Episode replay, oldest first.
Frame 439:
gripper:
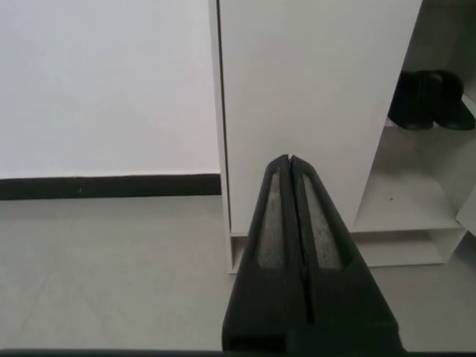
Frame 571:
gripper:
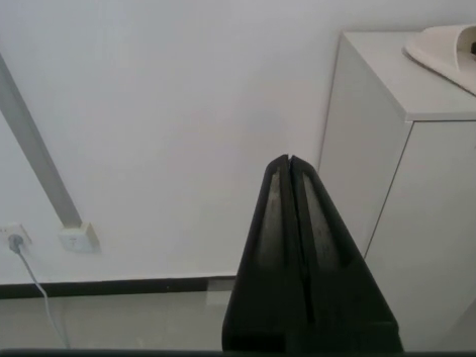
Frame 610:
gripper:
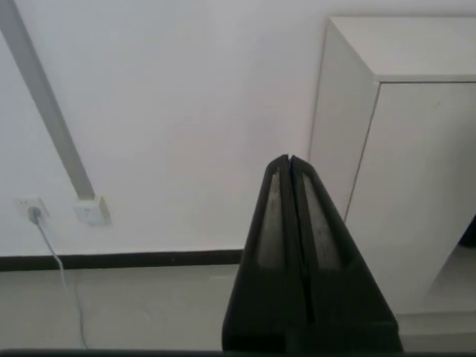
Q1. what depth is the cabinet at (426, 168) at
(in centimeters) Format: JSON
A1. {"answer_cm": 42.6}

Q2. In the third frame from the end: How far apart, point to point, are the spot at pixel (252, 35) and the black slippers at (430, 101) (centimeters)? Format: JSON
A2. {"answer_cm": 31.0}

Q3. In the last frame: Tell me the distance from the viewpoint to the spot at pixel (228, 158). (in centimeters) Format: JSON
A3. {"answer_cm": 70.4}

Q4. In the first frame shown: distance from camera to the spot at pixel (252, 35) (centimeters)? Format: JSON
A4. {"answer_cm": 34.8}

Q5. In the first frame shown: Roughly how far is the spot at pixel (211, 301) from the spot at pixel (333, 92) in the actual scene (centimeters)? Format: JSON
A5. {"answer_cm": 42.4}

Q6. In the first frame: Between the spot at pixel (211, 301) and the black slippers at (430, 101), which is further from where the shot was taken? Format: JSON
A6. {"answer": "spot at pixel (211, 301)"}

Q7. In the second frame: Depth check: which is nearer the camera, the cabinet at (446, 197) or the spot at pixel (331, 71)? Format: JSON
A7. {"answer": "cabinet at (446, 197)"}

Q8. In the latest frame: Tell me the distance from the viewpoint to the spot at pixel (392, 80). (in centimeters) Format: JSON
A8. {"answer_cm": 34.3}

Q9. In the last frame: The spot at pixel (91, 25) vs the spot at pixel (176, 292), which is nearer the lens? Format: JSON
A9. {"answer": "spot at pixel (91, 25)"}

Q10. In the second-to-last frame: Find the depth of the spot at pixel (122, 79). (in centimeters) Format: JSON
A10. {"answer_cm": 51.4}

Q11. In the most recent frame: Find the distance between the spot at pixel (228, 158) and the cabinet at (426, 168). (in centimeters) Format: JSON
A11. {"answer_cm": 39.2}

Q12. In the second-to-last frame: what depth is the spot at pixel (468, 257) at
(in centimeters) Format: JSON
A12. {"answer_cm": 43.3}

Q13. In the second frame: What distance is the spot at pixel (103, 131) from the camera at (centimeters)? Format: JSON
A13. {"answer_cm": 56.6}

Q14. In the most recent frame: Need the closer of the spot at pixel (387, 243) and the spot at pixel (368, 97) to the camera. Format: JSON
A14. {"answer": "spot at pixel (368, 97)"}

